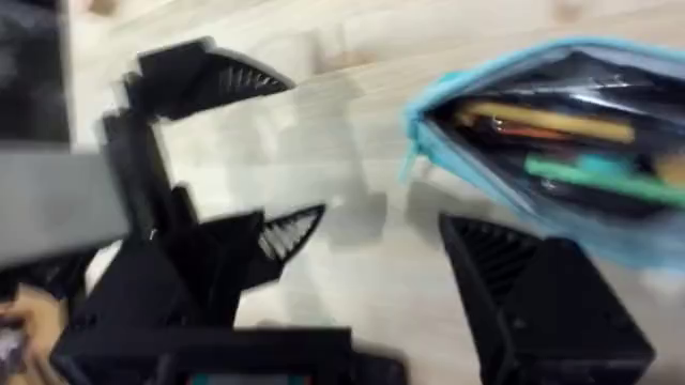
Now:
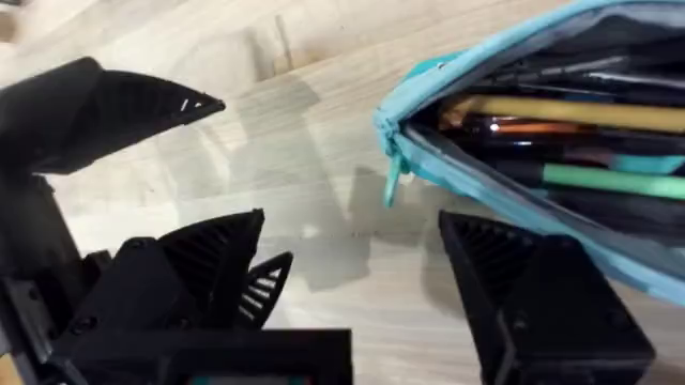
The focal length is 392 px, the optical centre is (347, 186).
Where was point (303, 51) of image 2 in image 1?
[356, 54]
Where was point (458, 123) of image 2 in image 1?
[469, 123]
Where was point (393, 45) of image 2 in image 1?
[428, 58]
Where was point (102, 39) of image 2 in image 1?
[190, 23]
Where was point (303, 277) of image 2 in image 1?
[326, 241]
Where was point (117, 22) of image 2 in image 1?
[204, 12]
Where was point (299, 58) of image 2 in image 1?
[351, 59]
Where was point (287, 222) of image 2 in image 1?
[320, 192]
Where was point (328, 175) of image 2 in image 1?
[359, 157]
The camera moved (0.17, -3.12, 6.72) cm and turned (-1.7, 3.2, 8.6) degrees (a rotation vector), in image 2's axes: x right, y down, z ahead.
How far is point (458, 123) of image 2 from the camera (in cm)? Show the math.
In image 1: (469, 123)
Lens distortion: small
Corrected for the turn = (469, 123) rotated by (1.7, -3.2, -8.6) degrees = (435, 96)
Parallax in y = 96 − 123 = -27 px
Pixels from centre = 96 − 186 = -90 px
Depth = (focal length × move down − pixels from centre × move ahead) ÷ parallax = (392 × (-3.12) − (-90) × 6.72) ÷ (-27) = (-1223.04 − (-604.8)) ÷ (-27) = -618.24 ÷ (-27) = 22.9 cm
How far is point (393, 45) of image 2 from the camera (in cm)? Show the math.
In image 1: (428, 58)
Lens distortion: small
Corrected for the turn = (428, 58) rotated by (1.7, -3.2, -8.6) degrees = (385, 37)
Parallax in x = 385 − 393 = -8 px, too small to triangulate
Estimated depth ≈ 27.5 cm
